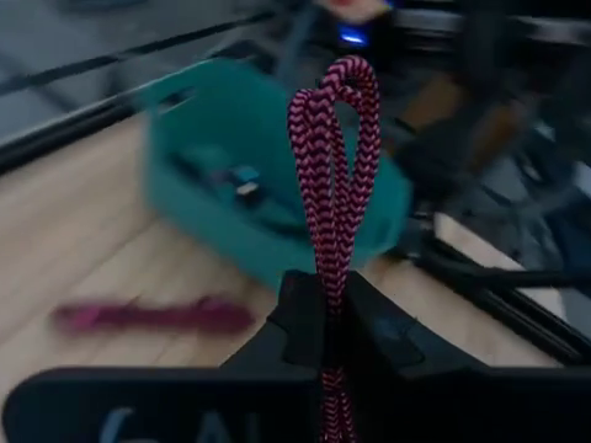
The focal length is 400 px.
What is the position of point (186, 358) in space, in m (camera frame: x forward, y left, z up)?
(0.335, 0.092, -0.116)

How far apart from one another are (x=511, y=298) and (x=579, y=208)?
59.88 inches

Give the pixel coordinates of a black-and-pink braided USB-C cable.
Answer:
(331,147)

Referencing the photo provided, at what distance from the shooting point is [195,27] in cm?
275.8

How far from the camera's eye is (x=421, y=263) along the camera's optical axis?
1.862 ft

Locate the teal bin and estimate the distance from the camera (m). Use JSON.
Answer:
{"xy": [259, 185], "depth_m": 0.503}

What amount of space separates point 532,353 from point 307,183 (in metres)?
0.600

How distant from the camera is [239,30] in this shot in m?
3.050

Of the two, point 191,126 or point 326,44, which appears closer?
point 191,126

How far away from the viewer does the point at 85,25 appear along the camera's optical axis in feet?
7.181

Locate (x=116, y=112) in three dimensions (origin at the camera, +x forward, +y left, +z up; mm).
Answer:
(497, 223, 136)

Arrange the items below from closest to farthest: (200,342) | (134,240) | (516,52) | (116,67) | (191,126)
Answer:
(516,52) → (200,342) → (134,240) → (191,126) → (116,67)

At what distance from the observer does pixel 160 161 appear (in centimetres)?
37.5

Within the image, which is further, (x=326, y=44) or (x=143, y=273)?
(x=326, y=44)

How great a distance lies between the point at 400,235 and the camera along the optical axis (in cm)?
56.0

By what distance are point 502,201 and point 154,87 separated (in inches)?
110.21

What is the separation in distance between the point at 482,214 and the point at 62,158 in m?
2.536

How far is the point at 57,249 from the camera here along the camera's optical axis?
13.77 inches

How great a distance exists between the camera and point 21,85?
1.678m
